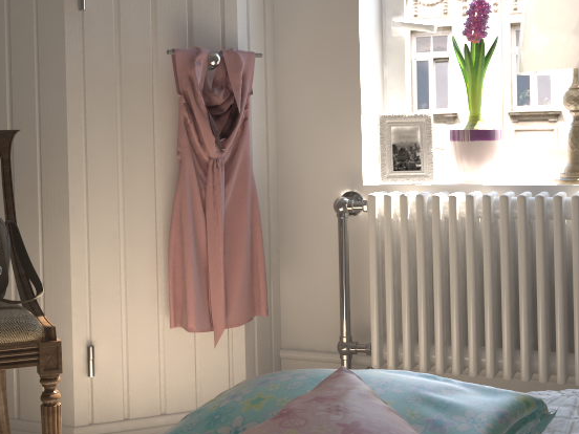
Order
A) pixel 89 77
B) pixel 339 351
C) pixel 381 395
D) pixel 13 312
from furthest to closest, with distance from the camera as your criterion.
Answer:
pixel 339 351, pixel 89 77, pixel 13 312, pixel 381 395

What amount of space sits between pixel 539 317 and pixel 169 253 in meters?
1.04

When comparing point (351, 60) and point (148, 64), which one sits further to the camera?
point (351, 60)

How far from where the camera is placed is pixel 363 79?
2925 mm

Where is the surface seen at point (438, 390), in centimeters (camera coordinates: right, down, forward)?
(14, 16, 88)

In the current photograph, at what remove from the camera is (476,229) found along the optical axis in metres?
2.69

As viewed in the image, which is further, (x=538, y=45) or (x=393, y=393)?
(x=538, y=45)

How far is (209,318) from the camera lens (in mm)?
2697

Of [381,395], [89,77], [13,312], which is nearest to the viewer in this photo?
[381,395]

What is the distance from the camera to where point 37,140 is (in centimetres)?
259

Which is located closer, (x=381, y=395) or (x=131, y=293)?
(x=381, y=395)

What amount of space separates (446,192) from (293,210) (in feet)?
1.70

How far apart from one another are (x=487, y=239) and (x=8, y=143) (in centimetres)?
134

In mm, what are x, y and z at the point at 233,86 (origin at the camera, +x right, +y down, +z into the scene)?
(-165, -383, 2689)

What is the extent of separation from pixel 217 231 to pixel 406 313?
60cm

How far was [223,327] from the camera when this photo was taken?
8.89 feet

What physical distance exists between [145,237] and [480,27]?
1199 mm

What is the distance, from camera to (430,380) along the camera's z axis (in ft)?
3.00

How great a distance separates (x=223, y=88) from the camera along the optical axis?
268 centimetres

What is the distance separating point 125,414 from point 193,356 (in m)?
0.25

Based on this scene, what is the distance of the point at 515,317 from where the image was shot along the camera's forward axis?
272cm

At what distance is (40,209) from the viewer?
2.61 meters

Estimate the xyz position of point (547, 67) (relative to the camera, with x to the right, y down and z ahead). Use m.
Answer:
(0.73, -0.42, 2.62)
